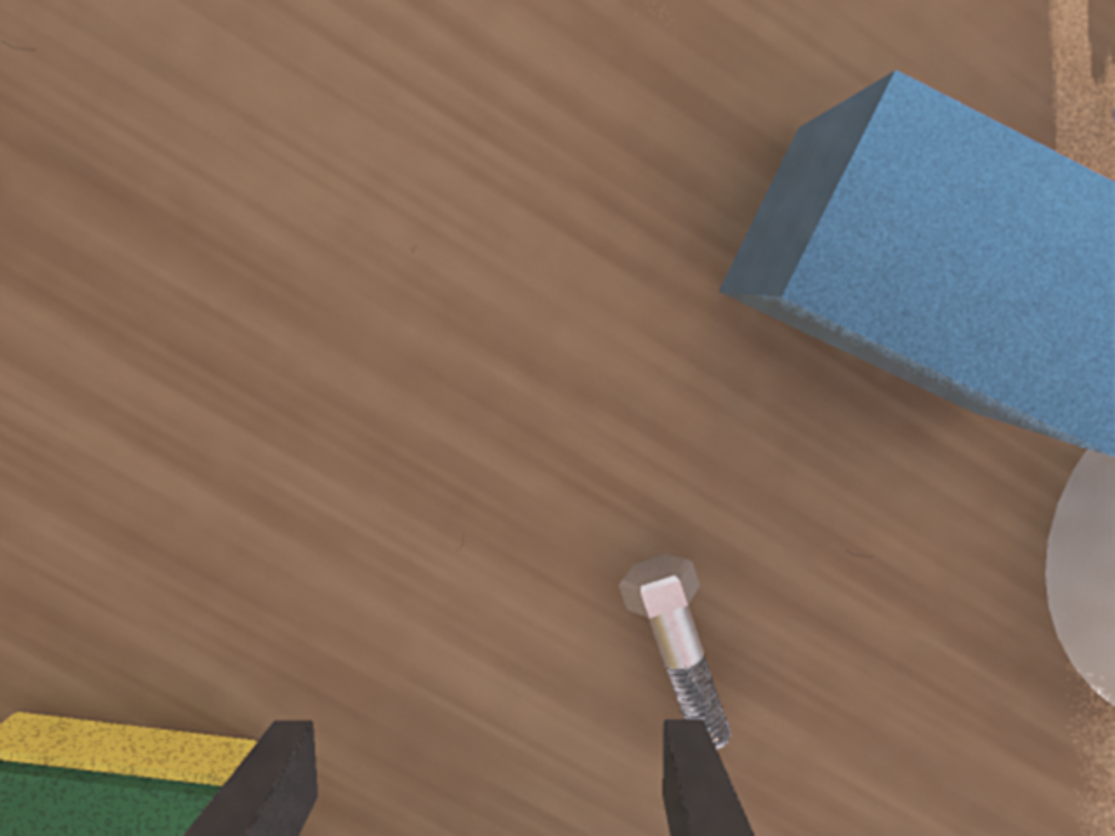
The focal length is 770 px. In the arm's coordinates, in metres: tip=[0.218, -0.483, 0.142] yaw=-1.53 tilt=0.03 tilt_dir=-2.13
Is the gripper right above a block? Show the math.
Block: at (945, 258)
Going straight down, the gripper lands at: (516, 532)
Gap right in the image ≈ 0.075 m
Gap up in the image ≈ 0.063 m
Image right, in the arm's axes = (cos(yaw), sin(yaw)) = (cos(-1.53), sin(-1.53)) = (0.041, -0.999)
Image up, in the arm's axes = (-sin(yaw), cos(yaw)) = (0.999, 0.041)
Move = gap right × image right + gap up × image up = 0.075 × (0.041, -0.999) + 0.063 × (0.999, 0.041) = (0.066, -0.072) m
Target = tip + move = (0.218, -0.483) + (0.066, -0.072) = (0.284, -0.555) m
Distance to move = √(0.066² + (-0.072)²) = 0.098 m
Lined up (within 0.02 m)? 0.098 ≥ 0.02, so no
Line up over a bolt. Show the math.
Bolt: at (676, 636)
Going straight down, the gripper lands at: (516, 532)
Gap right in the image ≈ 0.037 m
Gap up in the image ≈ -0.021 m
Image right, in the arm's axes = (cos(yaw), sin(yaw)) = (cos(-1.53), sin(-1.53)) = (0.041, -0.999)
Image up, in the arm's axes = (-sin(yaw), cos(yaw)) = (0.999, 0.041)
Move = gap right × image right + gap up × image up = 0.037 × (0.041, -0.999) + (-0.021) × (0.999, 0.041) = (-0.019, -0.038) m
Target = tip + move = (0.218, -0.483) + (-0.019, -0.038) = (0.199, -0.521) m
Distance to move = √((-0.019)² + (-0.038)²) = 0.042 m
Lined up before moving (within 0.02 m)? 0.042 ≥ 0.02, so no
